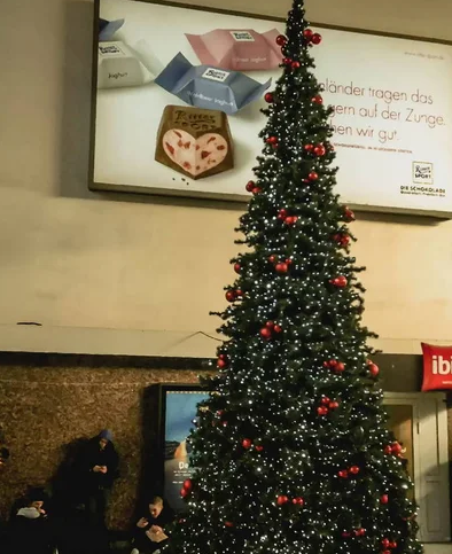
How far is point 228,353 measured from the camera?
6552 millimetres

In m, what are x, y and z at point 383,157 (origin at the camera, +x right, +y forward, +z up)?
(2.41, 11.89, 1.83)

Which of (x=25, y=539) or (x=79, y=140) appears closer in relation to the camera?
(x=25, y=539)

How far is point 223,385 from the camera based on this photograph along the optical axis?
21.2 feet

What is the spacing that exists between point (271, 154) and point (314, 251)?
3.39 ft

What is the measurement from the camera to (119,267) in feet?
35.2

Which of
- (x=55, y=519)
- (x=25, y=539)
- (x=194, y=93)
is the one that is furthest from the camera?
(x=194, y=93)

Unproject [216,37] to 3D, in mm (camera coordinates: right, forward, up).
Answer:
(-148, 11567, 3574)

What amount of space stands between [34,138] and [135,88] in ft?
5.30

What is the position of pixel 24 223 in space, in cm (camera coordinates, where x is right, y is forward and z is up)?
(-276, 1049, 74)

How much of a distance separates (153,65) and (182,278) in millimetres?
3131

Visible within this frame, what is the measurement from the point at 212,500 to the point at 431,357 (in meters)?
5.86

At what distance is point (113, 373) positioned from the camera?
411 inches

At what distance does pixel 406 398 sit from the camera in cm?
1181

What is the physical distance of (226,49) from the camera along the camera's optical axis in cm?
1157

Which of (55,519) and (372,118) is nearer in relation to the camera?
(55,519)

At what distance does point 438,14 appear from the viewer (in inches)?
503

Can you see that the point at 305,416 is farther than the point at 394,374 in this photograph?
No

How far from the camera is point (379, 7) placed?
1250cm

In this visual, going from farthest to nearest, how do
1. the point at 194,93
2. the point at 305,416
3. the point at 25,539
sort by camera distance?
the point at 194,93, the point at 25,539, the point at 305,416

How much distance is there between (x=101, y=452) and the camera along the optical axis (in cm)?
988

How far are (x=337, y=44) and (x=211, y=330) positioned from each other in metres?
4.90

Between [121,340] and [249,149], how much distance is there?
3423 millimetres
